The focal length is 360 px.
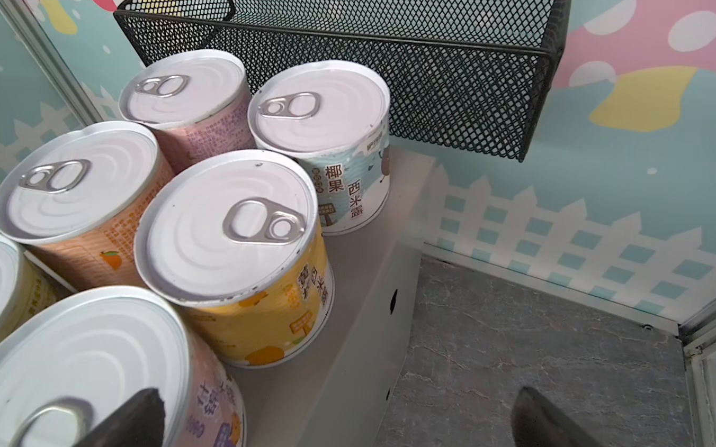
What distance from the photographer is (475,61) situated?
0.714 feet

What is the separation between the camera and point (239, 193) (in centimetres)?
15.1

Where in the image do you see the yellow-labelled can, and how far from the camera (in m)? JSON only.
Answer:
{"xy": [244, 260], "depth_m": 0.131}

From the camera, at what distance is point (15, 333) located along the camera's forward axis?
113mm

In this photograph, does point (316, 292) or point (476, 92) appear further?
point (476, 92)

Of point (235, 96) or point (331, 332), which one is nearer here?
point (331, 332)

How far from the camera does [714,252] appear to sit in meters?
0.454

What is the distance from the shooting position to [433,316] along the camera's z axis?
0.553 metres

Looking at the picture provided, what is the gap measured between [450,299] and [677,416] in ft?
0.951

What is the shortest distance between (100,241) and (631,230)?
22.31 inches

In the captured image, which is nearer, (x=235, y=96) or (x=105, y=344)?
(x=105, y=344)

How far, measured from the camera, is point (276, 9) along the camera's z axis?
0.433 metres

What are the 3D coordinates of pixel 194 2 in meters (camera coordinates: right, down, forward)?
(-0.181, -0.227, 0.374)

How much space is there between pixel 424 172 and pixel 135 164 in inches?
6.58

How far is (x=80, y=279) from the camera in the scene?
0.161 m

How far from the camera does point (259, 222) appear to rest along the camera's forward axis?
0.464ft

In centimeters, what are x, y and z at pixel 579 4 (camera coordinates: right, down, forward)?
(20.1, -18.8, 33.2)

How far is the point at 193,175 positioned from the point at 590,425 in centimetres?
53.6
